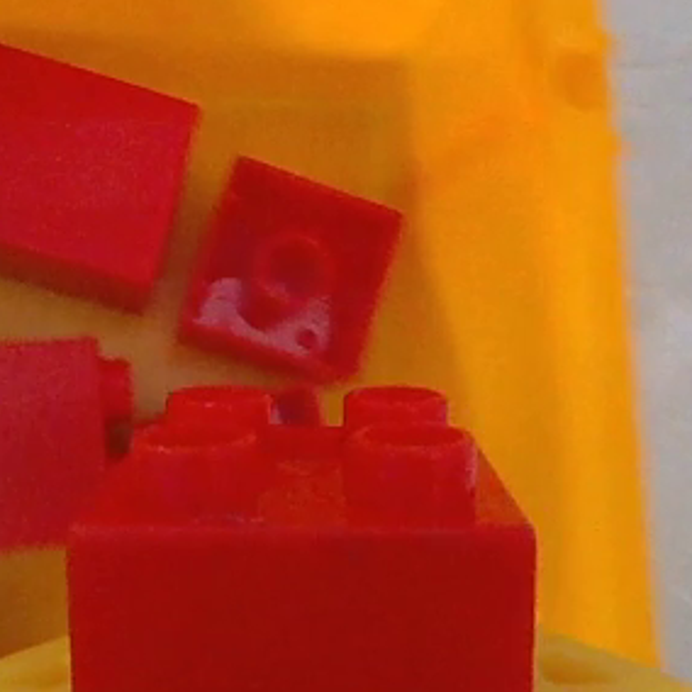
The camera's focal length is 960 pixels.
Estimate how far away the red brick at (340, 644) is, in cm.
6.0
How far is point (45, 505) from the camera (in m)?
0.144
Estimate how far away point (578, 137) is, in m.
0.128
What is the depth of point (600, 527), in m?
0.121
